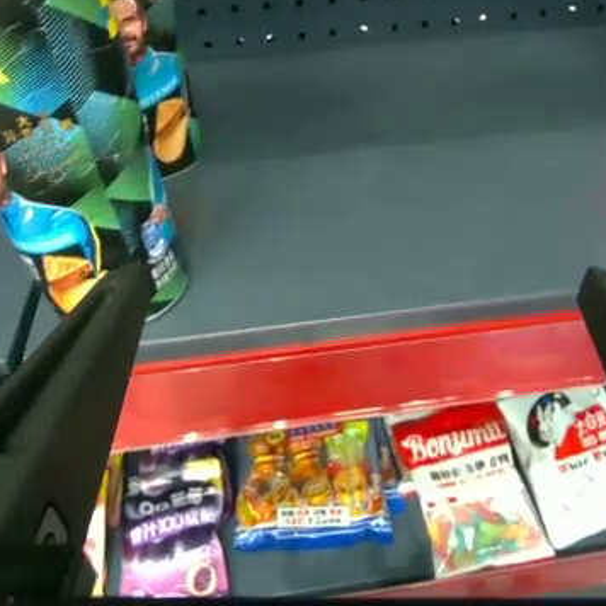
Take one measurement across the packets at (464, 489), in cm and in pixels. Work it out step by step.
True span ≈ 11.0 cm
Endpoints: (421, 503), (520, 472)
Span in pixels = sqrt((520 - 421)^2 + (503 - 472)^2) = 104 px
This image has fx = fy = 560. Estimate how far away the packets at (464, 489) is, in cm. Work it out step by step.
Distance from the camera = focal length * true span / span in pixels = 560 * 11.0 / 104 = 59.2 cm
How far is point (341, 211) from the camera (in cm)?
30.6
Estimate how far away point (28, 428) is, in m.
0.082
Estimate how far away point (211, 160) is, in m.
0.346
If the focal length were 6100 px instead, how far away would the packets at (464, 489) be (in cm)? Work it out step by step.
Distance from the camera = focal length * true span / span in pixels = 6100 * 11.0 / 104 = 645.2 cm
